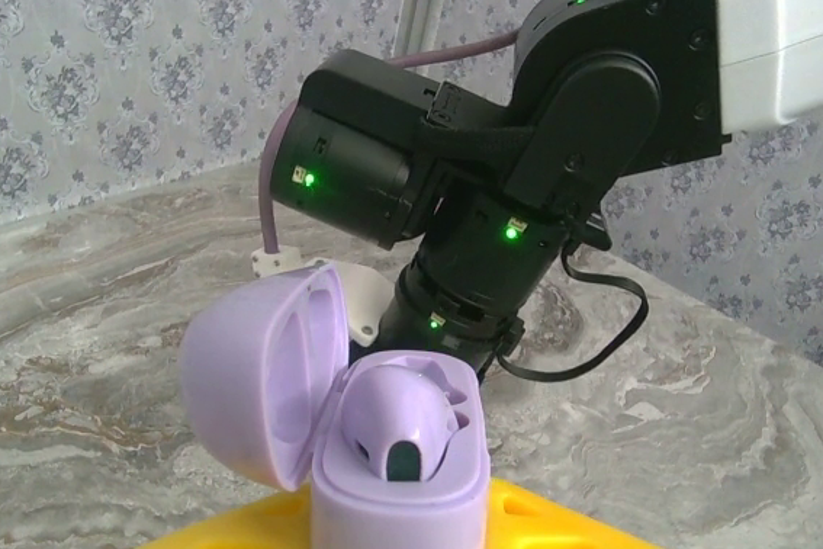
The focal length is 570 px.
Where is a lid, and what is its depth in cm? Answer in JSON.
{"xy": [267, 350], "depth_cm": 6.2}
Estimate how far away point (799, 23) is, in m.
0.170
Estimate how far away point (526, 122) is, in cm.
19.9
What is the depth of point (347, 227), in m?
0.246
